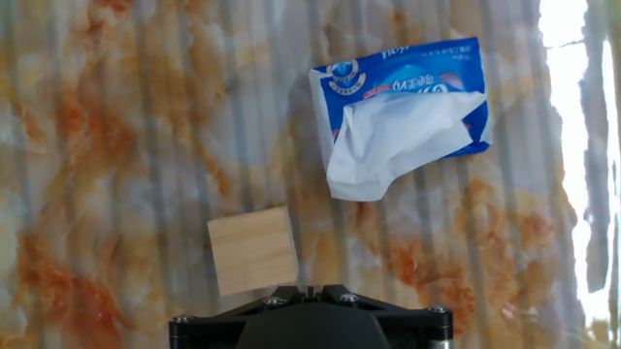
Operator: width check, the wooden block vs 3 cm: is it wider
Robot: yes
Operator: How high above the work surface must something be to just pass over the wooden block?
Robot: Measured up from the work surface, the highest point of the wooden block is at 5.8 cm.
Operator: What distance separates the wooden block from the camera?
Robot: The estimated depth of the wooden block from the camera is 34.4 cm.
